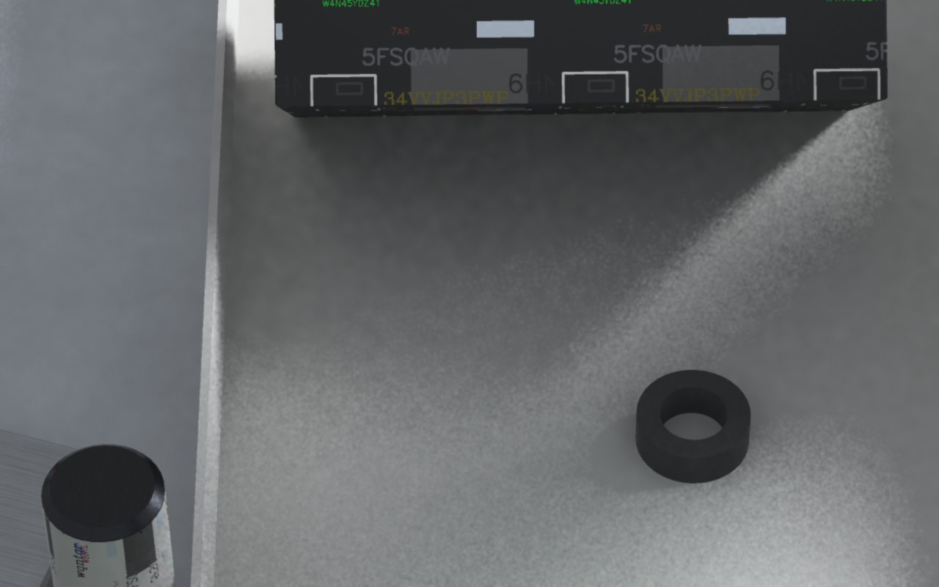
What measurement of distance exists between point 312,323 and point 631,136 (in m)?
0.201

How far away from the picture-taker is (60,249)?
1.989 meters

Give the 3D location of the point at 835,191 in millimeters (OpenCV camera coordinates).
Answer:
(183, -51, 2006)

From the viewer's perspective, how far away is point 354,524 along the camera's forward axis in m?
1.870

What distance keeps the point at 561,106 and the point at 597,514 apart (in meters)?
0.197

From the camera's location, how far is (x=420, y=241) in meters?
1.986

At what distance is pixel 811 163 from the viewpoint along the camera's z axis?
6.625 feet

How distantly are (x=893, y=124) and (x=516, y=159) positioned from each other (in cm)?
19.3

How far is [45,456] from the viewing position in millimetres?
1887

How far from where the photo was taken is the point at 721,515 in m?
1.872

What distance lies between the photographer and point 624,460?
1.894 m

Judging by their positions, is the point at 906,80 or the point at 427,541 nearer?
the point at 427,541

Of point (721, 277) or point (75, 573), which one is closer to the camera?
point (75, 573)

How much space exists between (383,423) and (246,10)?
0.289 metres

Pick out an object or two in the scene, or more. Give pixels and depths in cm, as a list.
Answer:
- box (577, 56): 185.6 cm

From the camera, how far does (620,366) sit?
1.932 metres

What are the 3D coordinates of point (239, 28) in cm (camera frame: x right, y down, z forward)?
(-11.9, -13.8, 208.6)

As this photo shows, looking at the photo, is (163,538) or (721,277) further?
(721,277)
